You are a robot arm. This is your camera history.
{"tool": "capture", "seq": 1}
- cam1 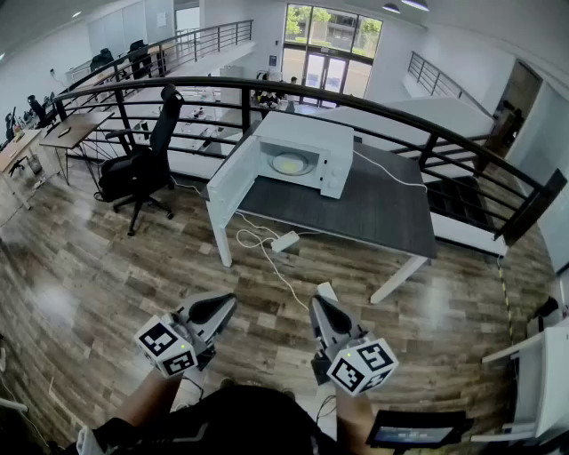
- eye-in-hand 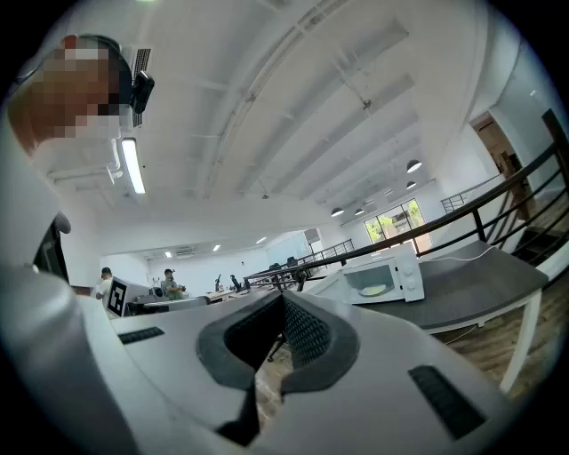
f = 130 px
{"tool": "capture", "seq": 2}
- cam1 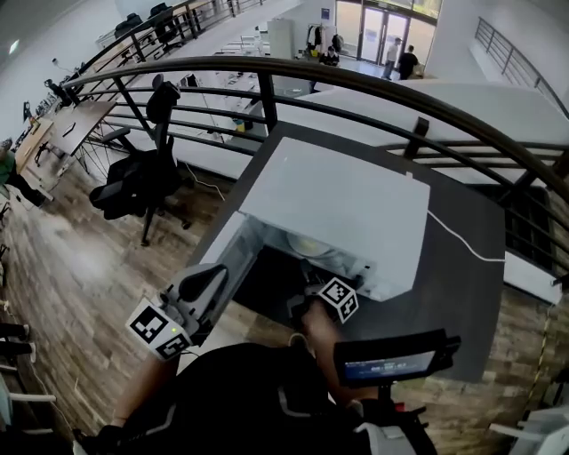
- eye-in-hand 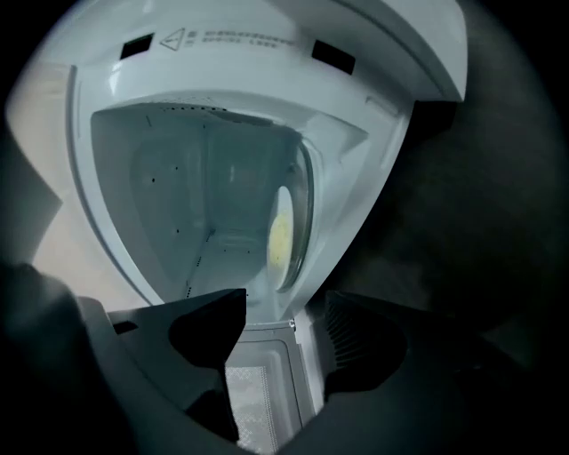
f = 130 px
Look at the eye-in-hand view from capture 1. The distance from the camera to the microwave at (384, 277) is 0.74 m.
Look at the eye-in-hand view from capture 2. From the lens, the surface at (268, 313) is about 0.23 m away.
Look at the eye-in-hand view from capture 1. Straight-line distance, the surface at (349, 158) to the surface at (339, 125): 1.67 m.
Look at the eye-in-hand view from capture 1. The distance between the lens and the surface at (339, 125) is 2.92 m.
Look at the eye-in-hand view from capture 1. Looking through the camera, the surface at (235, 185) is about 4.02 m away.
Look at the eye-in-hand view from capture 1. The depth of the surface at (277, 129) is 2.59 m.
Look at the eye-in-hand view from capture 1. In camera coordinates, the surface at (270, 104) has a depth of 1.99 m.
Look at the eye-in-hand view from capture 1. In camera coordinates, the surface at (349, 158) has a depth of 4.30 m.
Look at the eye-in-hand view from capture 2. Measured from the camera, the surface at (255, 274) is 0.31 m away.
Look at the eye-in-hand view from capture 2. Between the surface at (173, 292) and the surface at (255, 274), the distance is 0.18 m.
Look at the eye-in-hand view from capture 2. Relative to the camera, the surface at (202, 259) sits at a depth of 0.29 m.
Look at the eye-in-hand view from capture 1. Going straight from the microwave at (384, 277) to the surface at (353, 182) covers 5.90 m.
